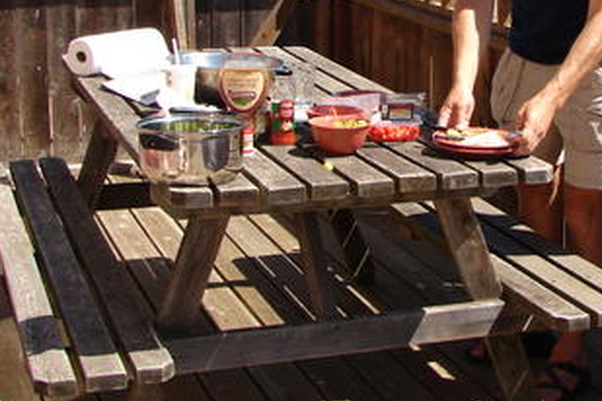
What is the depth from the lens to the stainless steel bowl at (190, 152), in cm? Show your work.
Edges: (138, 147), (241, 147)
Physical size across the view ≈ 22.0 cm
Size in pixels = 241 - 138 = 103 px
Focal length ≈ 1340 px
Distance from the camera = focal length · physical size / size in pixels = 1340 · 22.0 / 103 = 286.2 cm
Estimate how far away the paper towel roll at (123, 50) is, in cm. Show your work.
Edges: (65, 62), (168, 47)
Physical size across the view ≈ 31.6 cm
Size in pixels = √((168 - 65)² + (62 - 47)²) = 104 px
Distance from the camera = focal length · physical size / size in pixels = 1340 · 31.6 / 104 = 407.2 cm
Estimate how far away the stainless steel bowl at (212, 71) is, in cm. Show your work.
Edges: (175, 60), (280, 60)
Physical size across the view ≈ 28.2 cm
Size in pixels = 280 - 175 = 105 px
Distance from the camera = focal length · physical size / size in pixels = 1340 · 28.2 / 105 = 359.9 cm
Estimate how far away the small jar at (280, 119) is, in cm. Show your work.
Edges: (280, 100), (283, 145)
Physical size across the view ≈ 11.3 cm
Size in pixels = √((283 - 280)² + (145 - 100)²) = 45 px
Distance from the camera = focal length · physical size / size in pixels = 1340 · 11.3 / 45 = 336.5 cm
